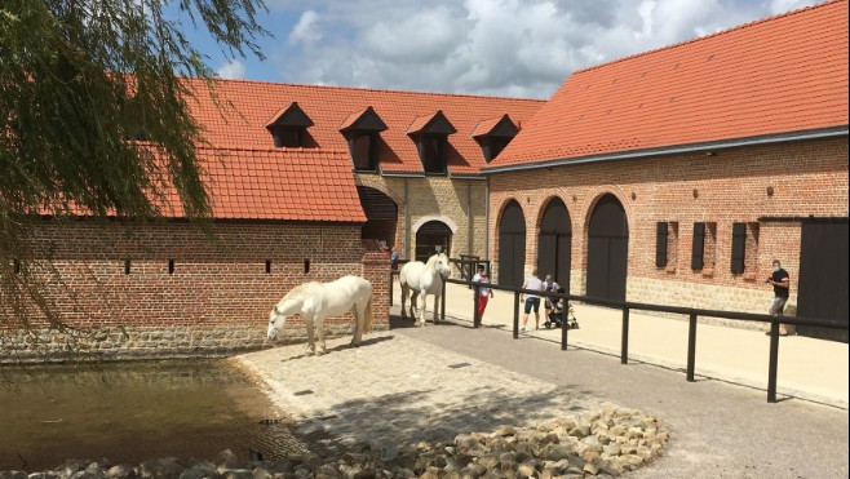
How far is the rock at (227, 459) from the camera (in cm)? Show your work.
Opposite edges: (214, 459), (238, 459)
Actual span ~ 23.5 cm
Apparent span = 238 - 214 = 24 px
Focal length ~ 720 px
Depth = focal length * actual span / apparent span = 720 * 23.5 / 24 = 705.0 cm
